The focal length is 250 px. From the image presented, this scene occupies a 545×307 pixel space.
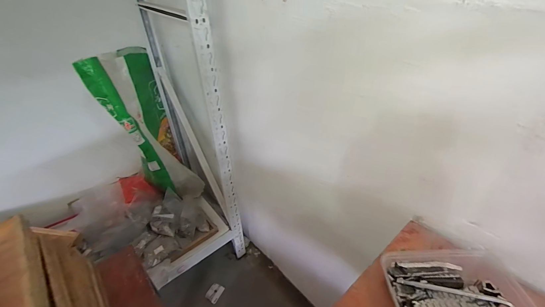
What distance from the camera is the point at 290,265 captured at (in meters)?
1.119

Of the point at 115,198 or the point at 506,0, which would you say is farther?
the point at 115,198

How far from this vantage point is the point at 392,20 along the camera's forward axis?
1.245 ft

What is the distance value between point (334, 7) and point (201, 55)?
13.93 inches

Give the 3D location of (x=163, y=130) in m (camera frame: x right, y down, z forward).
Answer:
(-0.492, -0.104, 1.151)

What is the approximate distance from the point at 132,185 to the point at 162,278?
410mm

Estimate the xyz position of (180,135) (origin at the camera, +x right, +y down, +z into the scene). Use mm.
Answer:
(-451, -89, 1252)

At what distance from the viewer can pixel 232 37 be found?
669 mm

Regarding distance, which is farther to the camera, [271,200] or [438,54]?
[271,200]

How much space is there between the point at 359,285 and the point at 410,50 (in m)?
0.356

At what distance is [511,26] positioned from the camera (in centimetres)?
28.5

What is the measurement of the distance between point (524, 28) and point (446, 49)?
0.250 ft

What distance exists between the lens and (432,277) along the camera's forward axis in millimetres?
364

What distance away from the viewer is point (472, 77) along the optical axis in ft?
1.090

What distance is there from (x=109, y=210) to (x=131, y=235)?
15.0 cm

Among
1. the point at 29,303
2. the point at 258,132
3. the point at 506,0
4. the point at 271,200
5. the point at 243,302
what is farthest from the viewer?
the point at 243,302

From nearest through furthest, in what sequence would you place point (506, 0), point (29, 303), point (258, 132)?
point (506, 0), point (29, 303), point (258, 132)

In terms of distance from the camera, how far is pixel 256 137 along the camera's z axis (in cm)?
80.5

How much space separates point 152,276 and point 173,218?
0.221m

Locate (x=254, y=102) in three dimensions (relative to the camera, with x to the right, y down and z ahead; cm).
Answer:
(-5.2, -14.5, 72.6)

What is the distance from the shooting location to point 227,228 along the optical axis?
1.080 metres

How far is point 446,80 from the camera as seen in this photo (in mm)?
358

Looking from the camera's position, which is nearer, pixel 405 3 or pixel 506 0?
pixel 506 0
